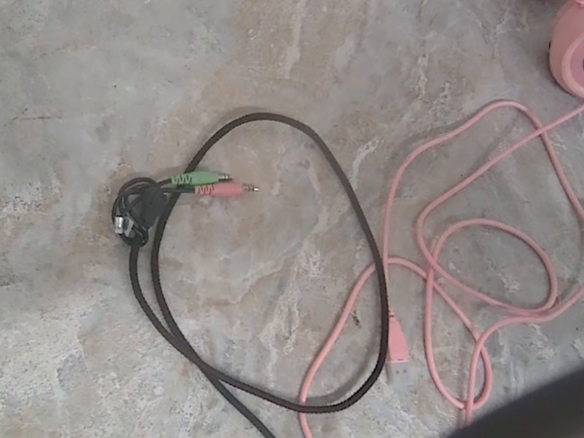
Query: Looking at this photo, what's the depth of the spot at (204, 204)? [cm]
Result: 39.2 cm
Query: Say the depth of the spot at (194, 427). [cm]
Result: 34.6 cm
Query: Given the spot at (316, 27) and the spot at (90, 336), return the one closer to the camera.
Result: the spot at (90, 336)
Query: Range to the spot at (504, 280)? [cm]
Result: 48.7 cm
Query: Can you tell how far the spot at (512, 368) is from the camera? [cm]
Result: 46.6 cm
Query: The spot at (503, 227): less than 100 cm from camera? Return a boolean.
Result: true
